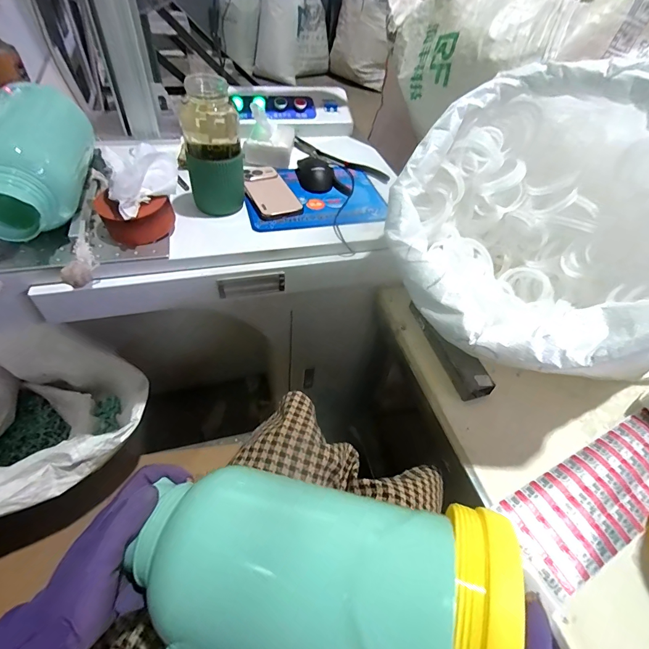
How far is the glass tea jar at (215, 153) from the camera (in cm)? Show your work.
Opposite edges: (202, 72), (223, 216)
True size parallel to the image plane ≈ 23.0 cm
Size in pixels = √((223 - 202)² + (216 - 72)²) = 146 px
Focal length ≈ 370 px
Distance = focal length · true size / size in pixels = 370 · 23.0 / 146 = 58.3 cm
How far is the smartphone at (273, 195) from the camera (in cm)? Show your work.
Opposite edges: (249, 166), (285, 216)
True size parallel to the image plane ≈ 11.2 cm
Size in pixels = √((285 - 249)² + (216 - 166)²) = 62 px
Distance = focal length · true size / size in pixels = 370 · 11.2 / 62 = 66.8 cm
